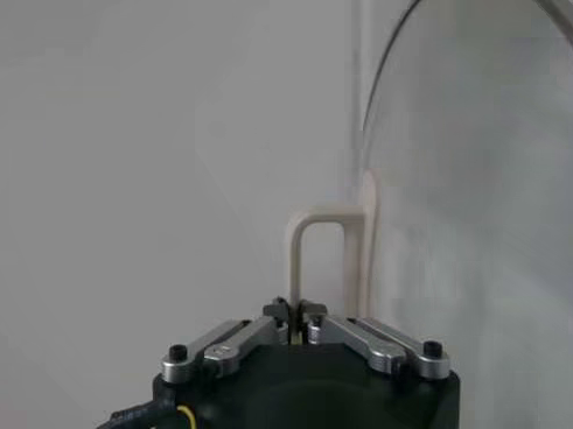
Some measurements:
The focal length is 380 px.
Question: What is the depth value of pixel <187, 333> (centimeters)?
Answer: Roughly 60.5 centimeters.

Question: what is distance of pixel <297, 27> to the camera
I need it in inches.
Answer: Roughly 19.5 inches.

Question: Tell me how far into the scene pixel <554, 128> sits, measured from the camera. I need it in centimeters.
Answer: Roughly 18.3 centimeters.

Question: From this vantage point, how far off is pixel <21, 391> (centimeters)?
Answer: Roughly 60.9 centimeters.

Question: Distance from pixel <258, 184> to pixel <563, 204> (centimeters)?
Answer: Roughly 40.5 centimeters.

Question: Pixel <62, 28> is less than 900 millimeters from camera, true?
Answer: Yes.

